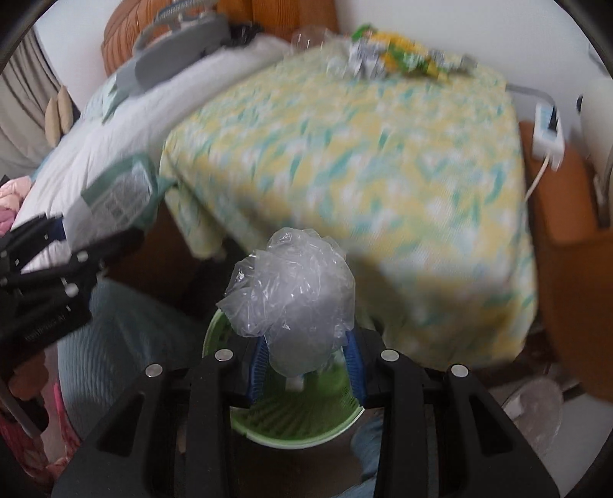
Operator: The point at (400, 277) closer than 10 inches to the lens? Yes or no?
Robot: yes
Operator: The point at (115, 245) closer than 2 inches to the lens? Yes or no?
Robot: no
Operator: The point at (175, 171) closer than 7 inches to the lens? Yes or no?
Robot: no
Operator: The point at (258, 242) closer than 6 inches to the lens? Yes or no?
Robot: no
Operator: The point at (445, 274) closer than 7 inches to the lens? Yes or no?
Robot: yes
